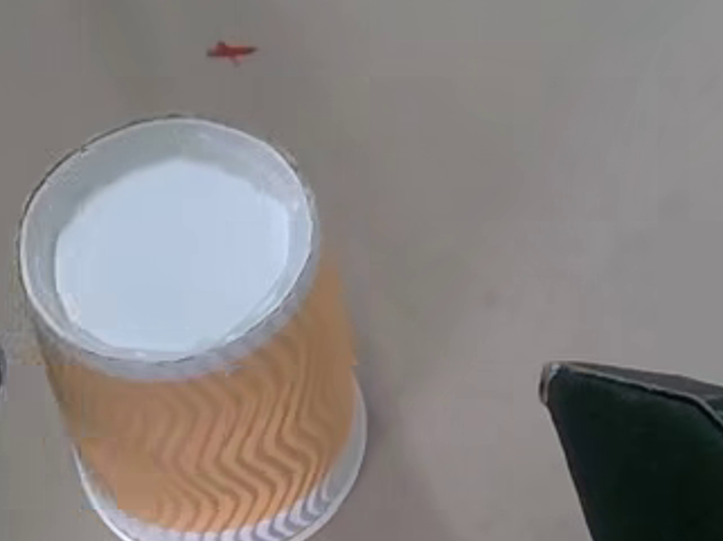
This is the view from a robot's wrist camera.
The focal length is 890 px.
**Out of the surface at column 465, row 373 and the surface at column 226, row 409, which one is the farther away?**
surface at column 465, row 373

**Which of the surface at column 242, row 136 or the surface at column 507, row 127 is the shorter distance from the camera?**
surface at column 242, row 136

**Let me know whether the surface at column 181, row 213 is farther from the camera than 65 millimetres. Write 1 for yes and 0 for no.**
1

